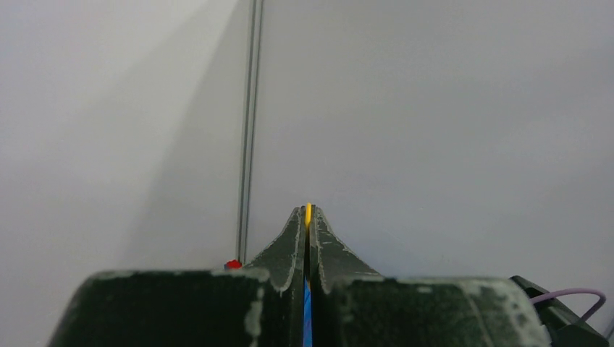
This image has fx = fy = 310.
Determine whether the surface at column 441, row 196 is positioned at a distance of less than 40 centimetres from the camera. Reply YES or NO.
NO
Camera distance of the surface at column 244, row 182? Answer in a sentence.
The depth is 100.2 centimetres.
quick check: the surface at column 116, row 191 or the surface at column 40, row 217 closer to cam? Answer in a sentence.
The surface at column 40, row 217 is in front.
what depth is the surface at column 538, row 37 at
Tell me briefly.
64.2 centimetres or so.
